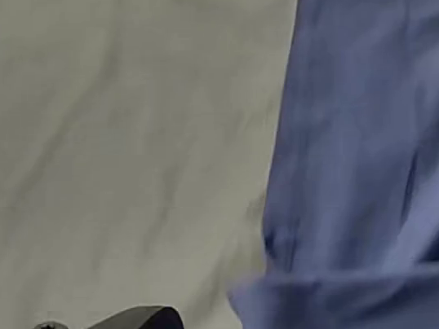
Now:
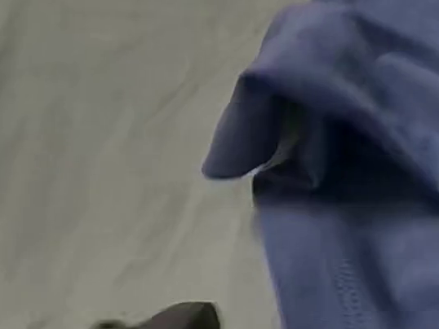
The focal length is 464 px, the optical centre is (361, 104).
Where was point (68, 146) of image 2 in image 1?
[174, 93]
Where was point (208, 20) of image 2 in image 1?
[243, 33]
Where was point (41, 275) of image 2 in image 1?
[169, 148]
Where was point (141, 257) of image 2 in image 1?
[224, 137]
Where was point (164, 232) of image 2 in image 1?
[235, 126]
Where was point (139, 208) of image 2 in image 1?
[220, 117]
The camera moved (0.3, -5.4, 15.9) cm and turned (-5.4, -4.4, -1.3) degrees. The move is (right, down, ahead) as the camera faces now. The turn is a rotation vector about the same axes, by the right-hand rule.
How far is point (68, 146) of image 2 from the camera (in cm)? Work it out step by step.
In image 1: (174, 93)
Lens distortion: too large to triangulate
Depth by eye ≈ 14.7 cm
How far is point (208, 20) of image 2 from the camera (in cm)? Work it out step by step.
In image 1: (243, 33)
Lens distortion: too large to triangulate
Depth by eye ≈ 19.5 cm
